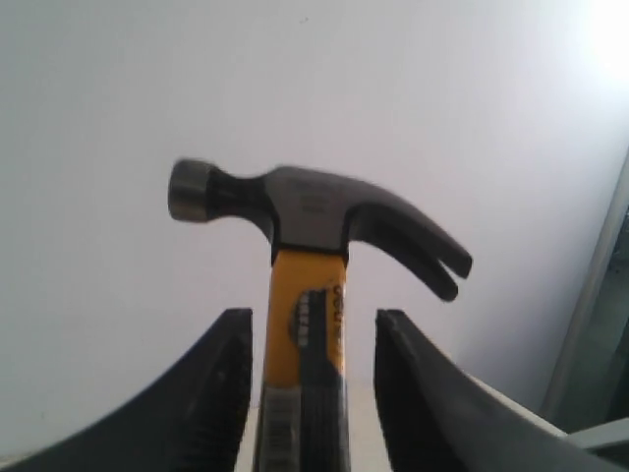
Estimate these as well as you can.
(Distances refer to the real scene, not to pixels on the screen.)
Distance of pixel (x=76, y=161) relative to pixel (x=62, y=430)? Tell me briefly. Around 31.2 centimeters.
Give the depth of pixel (x=62, y=430) relative to the camera. Tell me briefly. Around 56.0 centimeters.
What's the distance from my viewpoint to pixel (x=148, y=48)? Tell me briefly. Depth: 49.0 centimeters.
Looking at this photo, what's the depth of pixel (x=76, y=161)? Tell me briefly. Pixel (x=76, y=161) sits about 48.8 centimeters away.
Pixel (x=251, y=83) from pixel (x=148, y=48), distance? Tell me briefly. Best guess: 11.6 centimeters.
Report the depth value at pixel (x=144, y=258). Tell me briefly. Depth: 55.7 centimeters.
